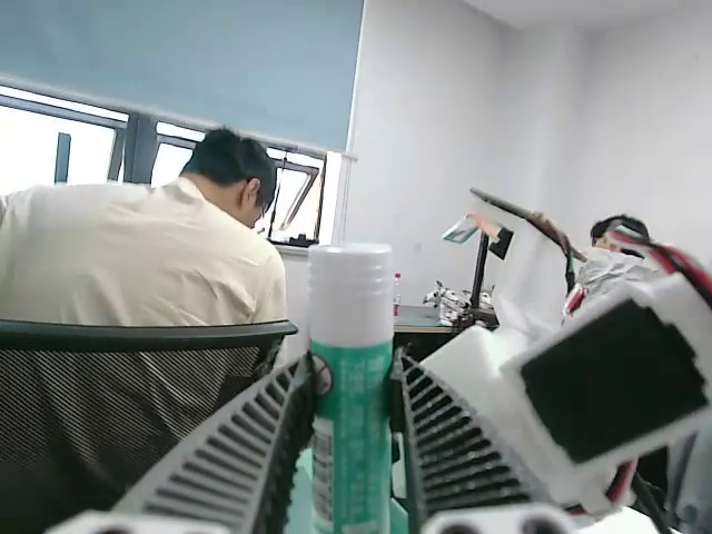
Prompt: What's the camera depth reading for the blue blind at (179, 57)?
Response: 2.5 m.

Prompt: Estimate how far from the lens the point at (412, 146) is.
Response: 3.2 m.

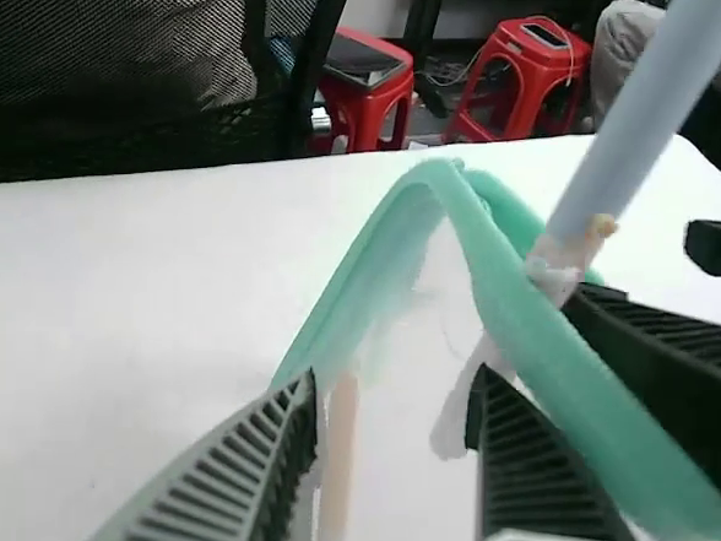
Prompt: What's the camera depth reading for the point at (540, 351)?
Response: 0.1 m.

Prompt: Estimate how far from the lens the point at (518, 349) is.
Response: 0.1 m.

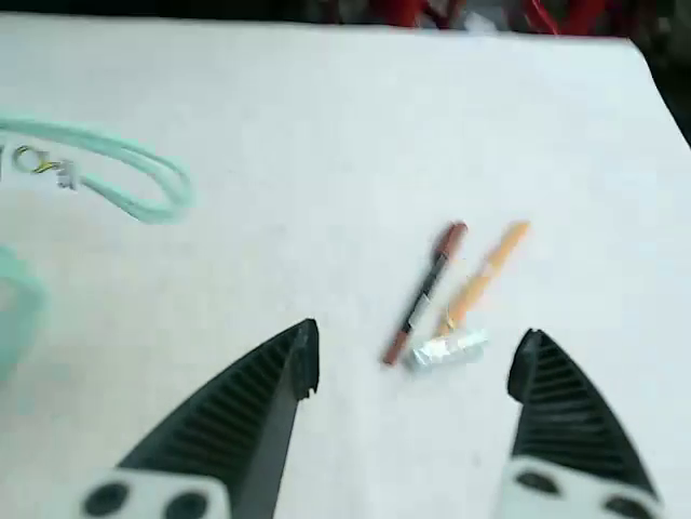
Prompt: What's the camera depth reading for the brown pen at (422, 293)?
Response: 0.4 m.

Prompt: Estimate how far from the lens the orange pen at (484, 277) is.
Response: 0.4 m.

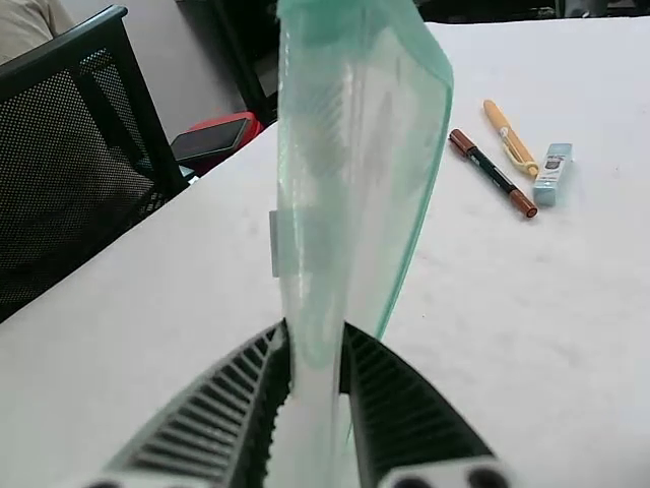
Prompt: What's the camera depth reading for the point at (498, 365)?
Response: 0.2 m.

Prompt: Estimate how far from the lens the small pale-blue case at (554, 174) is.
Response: 0.3 m.

